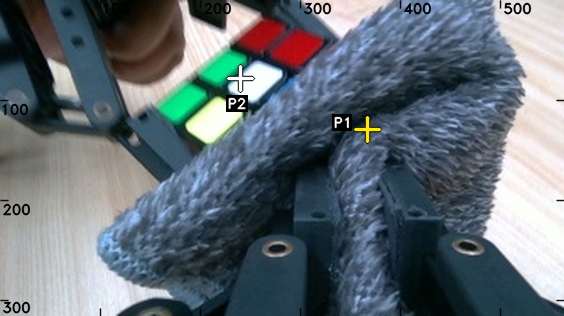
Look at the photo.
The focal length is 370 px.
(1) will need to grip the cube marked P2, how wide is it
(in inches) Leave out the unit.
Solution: 0.6
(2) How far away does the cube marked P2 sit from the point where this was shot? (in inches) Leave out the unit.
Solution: 4.8
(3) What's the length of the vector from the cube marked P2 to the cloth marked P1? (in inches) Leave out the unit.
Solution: 2.1
